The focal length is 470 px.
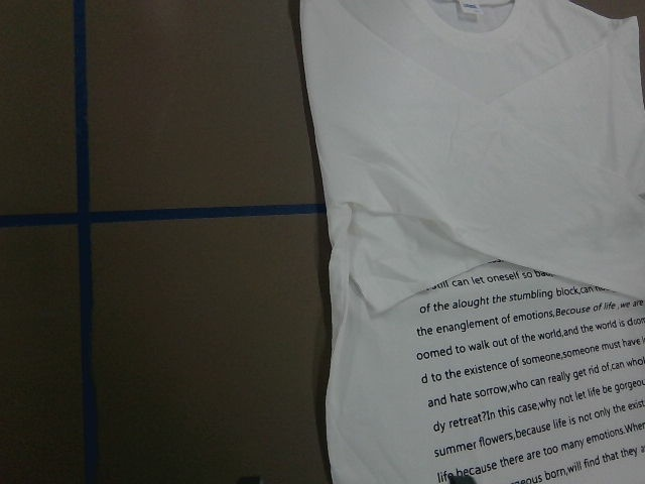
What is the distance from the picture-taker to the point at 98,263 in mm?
398

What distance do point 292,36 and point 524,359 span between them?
42.4 cm

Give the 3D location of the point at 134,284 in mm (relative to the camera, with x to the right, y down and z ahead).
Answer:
(-162, 34, 403)

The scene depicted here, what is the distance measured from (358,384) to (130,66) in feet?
1.216

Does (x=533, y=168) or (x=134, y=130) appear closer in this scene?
(x=134, y=130)

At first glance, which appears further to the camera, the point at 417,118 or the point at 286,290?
the point at 417,118

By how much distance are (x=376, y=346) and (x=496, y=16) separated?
45.3cm

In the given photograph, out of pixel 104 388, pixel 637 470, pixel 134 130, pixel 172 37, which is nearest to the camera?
pixel 104 388

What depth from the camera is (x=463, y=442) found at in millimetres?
453

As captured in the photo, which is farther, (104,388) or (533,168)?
(533,168)

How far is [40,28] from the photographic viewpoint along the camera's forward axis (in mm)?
431

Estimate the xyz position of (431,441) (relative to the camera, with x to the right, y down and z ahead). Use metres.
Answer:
(0.103, 0.186, 0.444)

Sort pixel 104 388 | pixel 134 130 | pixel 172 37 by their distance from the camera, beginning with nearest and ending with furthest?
pixel 104 388 < pixel 134 130 < pixel 172 37

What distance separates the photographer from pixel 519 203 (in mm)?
537

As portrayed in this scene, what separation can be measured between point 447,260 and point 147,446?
330 millimetres

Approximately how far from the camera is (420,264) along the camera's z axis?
48.2 centimetres

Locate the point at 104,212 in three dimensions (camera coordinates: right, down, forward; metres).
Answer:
(-0.191, -0.028, 0.409)

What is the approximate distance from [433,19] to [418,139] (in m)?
0.167

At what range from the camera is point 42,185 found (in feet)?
1.312

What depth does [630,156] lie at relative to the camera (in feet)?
1.970

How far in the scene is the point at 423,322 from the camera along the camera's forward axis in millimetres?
471

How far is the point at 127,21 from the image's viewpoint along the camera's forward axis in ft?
1.499

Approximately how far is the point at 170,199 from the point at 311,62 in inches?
8.46
